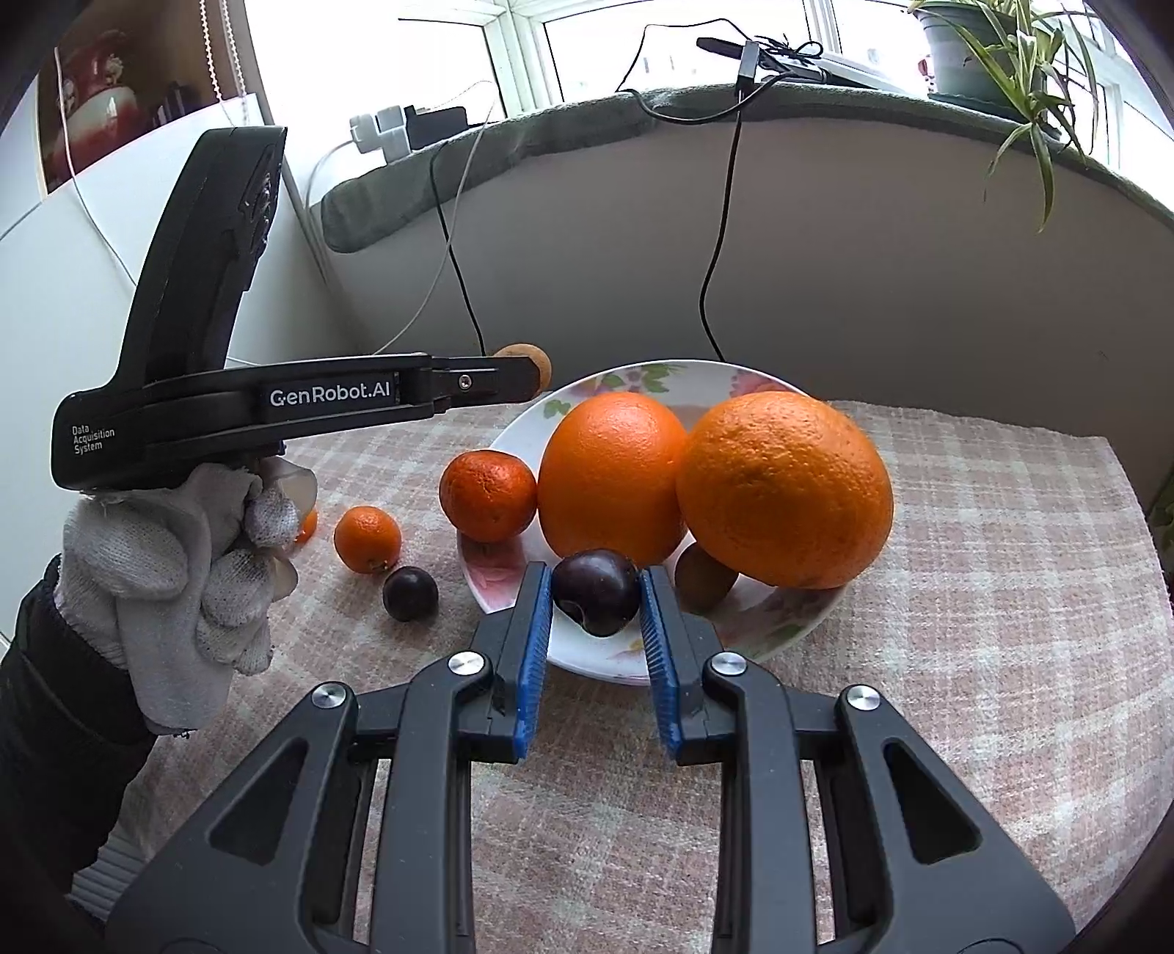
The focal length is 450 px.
Query: If the photo were cut vertically halfway between the dark plum and the small mandarin at 367,538, would the dark plum be on the left or right piece?
Result: right
Query: Drawing a vertical divider line midway between the small mandarin at 367,538 and the dark plum, which side of it is the dark plum on, right or left?
Result: right
Query: Pulled directly away from the camera, would the dark plum lead the way ahead of the small mandarin at 367,538?
Result: no
